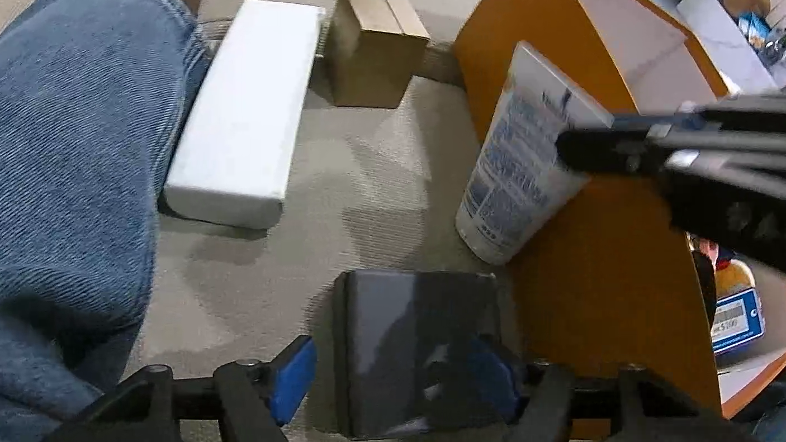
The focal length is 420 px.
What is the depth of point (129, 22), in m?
0.144
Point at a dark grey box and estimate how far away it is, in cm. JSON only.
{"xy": [418, 352], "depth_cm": 17.7}
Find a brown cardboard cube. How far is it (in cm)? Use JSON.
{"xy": [374, 45], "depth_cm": 21.2}
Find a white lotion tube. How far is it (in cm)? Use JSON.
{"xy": [525, 157], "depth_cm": 17.0}
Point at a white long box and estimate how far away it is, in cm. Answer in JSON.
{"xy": [245, 118], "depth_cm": 19.3}
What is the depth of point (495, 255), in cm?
22.4
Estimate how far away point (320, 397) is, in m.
0.183
